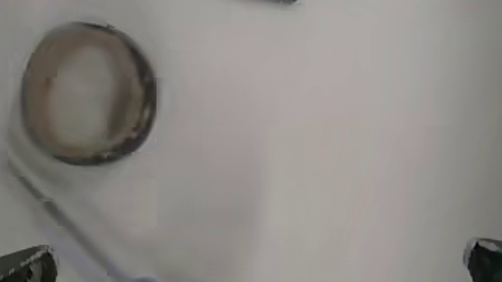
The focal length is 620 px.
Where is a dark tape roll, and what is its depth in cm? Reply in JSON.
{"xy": [135, 107], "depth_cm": 16.8}
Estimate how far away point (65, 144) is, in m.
0.172
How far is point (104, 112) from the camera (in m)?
0.170
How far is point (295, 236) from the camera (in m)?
0.162
